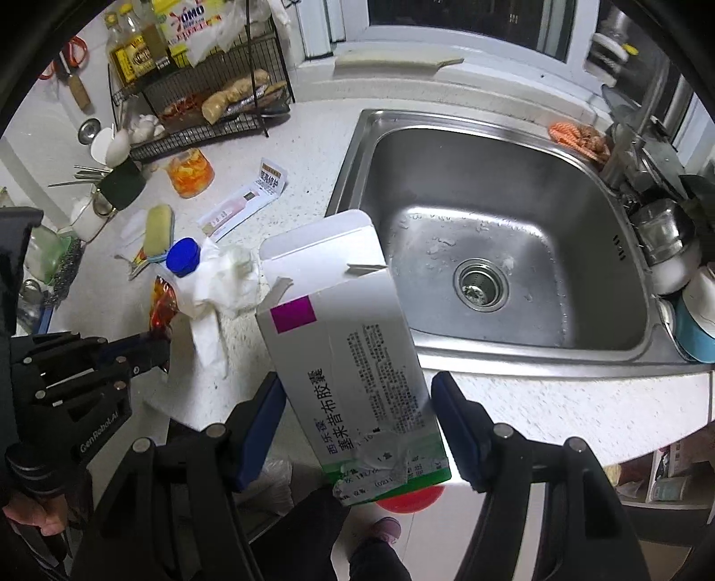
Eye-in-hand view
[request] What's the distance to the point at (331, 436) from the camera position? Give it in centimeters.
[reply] Roughly 9.8 cm from the viewpoint.
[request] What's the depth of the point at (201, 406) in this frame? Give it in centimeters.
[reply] Around 19.3 cm.
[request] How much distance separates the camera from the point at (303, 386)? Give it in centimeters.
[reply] Approximately 9.6 cm.
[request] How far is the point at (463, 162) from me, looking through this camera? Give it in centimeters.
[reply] The depth is 36.2 cm.
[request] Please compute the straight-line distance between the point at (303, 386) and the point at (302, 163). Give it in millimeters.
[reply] Around 294 mm.
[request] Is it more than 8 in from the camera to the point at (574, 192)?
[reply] yes
